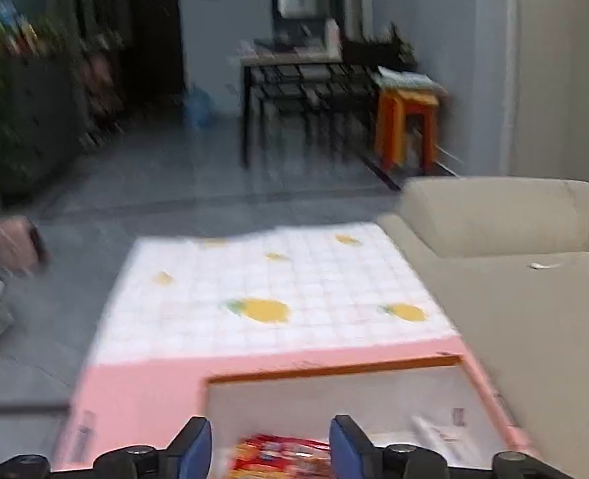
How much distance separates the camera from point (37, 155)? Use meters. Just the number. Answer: 2.978
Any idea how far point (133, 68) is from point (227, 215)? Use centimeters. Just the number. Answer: 385.2
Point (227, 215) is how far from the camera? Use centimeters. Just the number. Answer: 254.3
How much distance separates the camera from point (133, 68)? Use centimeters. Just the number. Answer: 551.1
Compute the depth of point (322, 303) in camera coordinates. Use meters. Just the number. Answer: 0.876
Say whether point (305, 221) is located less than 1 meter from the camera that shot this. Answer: no
